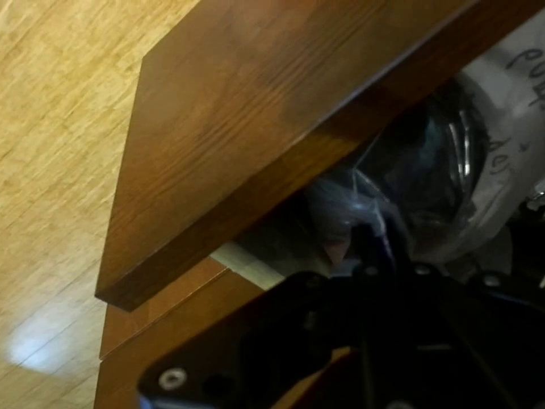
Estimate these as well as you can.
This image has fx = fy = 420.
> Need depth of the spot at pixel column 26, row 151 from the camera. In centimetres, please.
Around 113.7cm
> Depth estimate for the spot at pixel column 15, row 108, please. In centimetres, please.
Around 106.2cm
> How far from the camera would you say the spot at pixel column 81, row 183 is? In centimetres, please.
Around 122.3cm
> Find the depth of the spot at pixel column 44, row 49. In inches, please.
Around 38.8in
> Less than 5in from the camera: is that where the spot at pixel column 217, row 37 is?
No
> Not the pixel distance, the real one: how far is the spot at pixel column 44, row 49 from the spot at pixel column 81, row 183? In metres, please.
Around 0.378m
